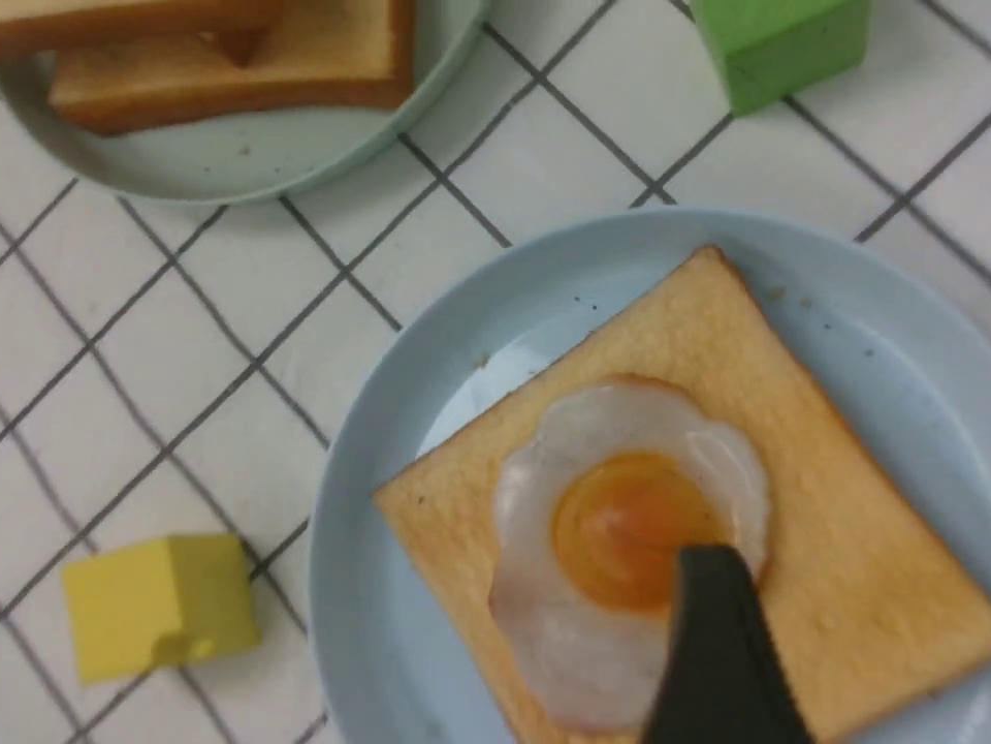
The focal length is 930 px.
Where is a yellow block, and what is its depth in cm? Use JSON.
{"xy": [160, 611], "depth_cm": 24.8}
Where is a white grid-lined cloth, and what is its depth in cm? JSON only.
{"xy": [109, 352], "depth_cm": 30.1}
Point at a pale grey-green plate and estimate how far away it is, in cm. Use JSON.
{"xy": [247, 156], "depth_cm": 29.1}
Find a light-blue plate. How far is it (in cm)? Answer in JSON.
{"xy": [922, 385], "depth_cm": 22.9}
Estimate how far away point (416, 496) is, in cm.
24.9
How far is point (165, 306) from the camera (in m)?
0.297
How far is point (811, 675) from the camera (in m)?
0.219
